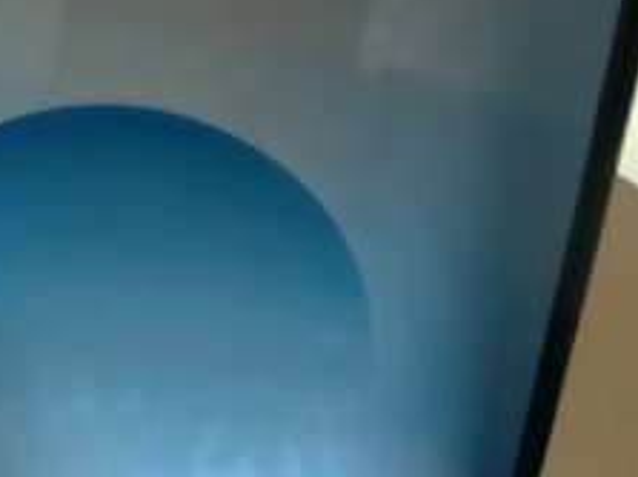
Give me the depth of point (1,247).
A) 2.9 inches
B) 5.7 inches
A) 2.9 inches
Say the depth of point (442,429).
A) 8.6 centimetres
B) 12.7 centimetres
A) 8.6 centimetres
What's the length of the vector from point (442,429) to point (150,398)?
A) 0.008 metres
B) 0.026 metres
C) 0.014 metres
B) 0.026 metres
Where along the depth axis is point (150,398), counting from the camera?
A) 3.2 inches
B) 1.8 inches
A) 3.2 inches
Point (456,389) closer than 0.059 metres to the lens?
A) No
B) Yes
A) No
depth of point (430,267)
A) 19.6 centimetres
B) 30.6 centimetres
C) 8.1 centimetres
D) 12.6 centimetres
C) 8.1 centimetres
